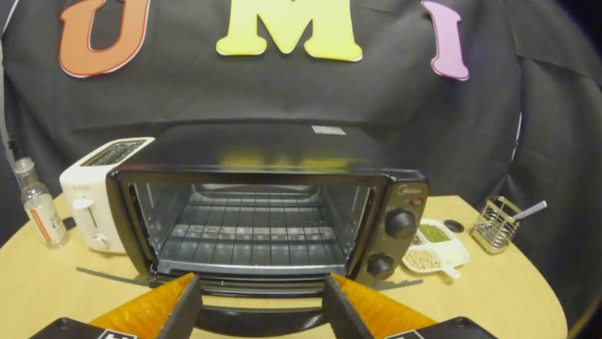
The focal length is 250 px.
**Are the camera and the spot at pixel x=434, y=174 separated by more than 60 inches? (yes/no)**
No.

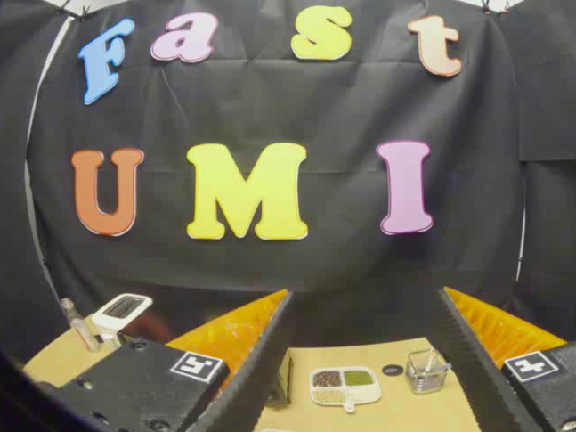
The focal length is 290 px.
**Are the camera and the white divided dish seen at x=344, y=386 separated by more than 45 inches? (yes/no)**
No.

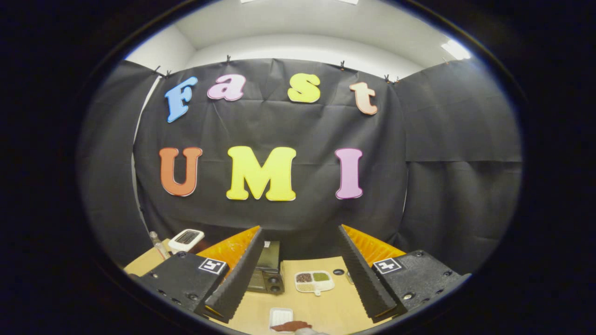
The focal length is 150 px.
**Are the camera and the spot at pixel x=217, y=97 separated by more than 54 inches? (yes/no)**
No.

